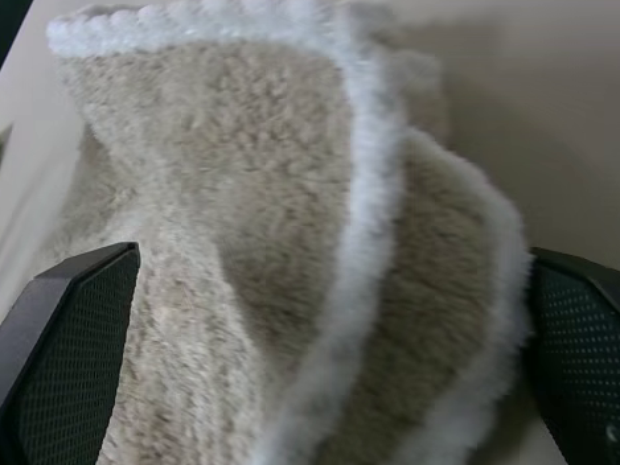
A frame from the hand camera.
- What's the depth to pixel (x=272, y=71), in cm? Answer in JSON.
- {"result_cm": 10.3}
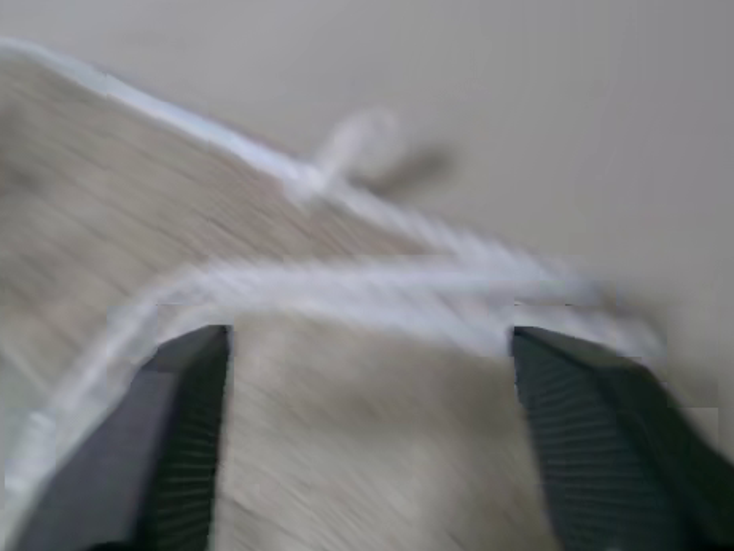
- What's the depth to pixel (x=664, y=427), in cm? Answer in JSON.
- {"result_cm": 7.2}
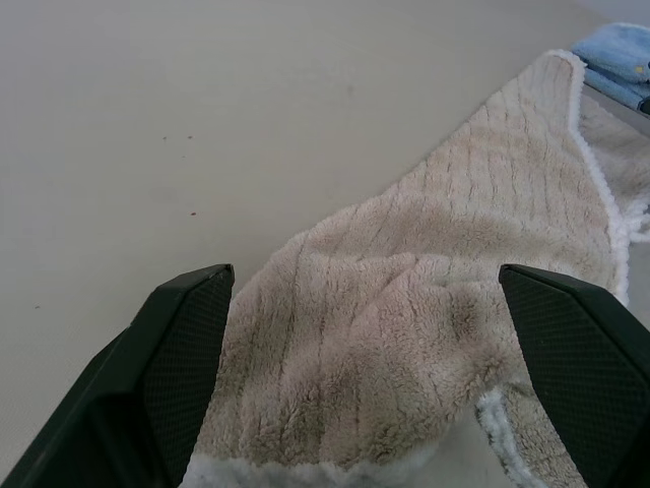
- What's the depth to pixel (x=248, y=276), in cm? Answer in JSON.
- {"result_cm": 14.1}
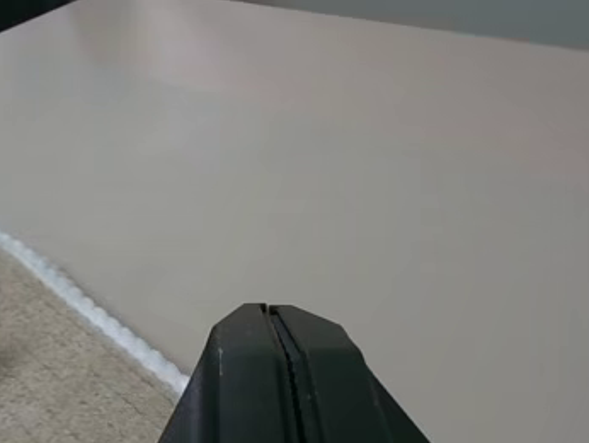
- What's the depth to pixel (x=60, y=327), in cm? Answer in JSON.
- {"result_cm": 26.3}
